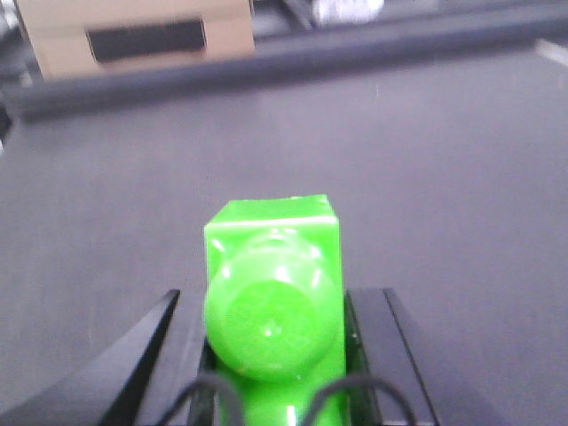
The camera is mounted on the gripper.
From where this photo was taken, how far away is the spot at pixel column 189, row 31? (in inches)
38.2 in.

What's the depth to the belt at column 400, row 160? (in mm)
743 mm.

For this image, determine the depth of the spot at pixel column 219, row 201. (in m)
0.680 m.

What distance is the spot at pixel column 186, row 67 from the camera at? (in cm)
98.4 cm.

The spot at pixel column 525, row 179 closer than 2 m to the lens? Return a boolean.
True

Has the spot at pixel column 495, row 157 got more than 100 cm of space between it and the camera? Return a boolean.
False

